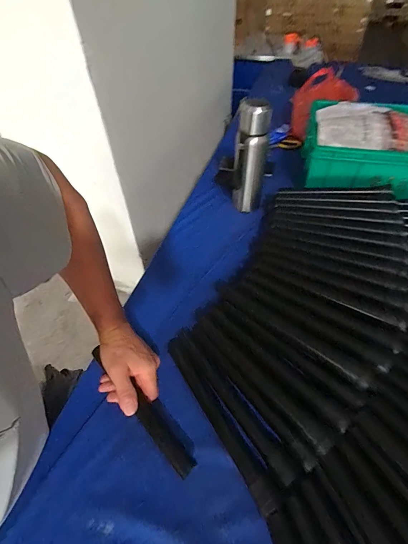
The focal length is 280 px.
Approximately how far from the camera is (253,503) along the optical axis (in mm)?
349

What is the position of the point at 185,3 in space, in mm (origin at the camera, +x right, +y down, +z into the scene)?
(-77, -1096, 1156)

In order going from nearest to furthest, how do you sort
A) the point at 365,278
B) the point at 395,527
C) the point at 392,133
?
1. the point at 395,527
2. the point at 365,278
3. the point at 392,133

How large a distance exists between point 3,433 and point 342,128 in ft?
2.755

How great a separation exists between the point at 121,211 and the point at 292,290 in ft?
2.515

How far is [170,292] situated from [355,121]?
2.036 ft

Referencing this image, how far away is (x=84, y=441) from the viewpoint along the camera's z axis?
39.5cm

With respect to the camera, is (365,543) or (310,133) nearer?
(365,543)

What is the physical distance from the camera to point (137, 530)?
1.099 ft

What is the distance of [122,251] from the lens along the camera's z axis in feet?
3.725

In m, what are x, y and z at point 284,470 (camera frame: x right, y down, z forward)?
(0.102, 0.250, 0.356)

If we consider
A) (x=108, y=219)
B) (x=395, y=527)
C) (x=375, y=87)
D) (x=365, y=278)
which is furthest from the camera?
(x=375, y=87)

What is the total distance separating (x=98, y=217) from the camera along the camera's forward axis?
1.034 meters

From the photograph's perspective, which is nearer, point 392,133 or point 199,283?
point 199,283

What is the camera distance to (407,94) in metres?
1.212

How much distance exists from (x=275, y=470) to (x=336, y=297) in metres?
0.267

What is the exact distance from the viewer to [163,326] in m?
0.511

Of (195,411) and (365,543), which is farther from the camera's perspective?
(195,411)

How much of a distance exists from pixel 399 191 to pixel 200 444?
0.707 metres

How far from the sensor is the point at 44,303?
4.452 ft

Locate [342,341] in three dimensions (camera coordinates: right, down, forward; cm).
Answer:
(20.3, 10.2, 41.4)

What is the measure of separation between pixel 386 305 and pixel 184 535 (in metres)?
0.410

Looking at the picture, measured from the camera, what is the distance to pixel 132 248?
3.765ft
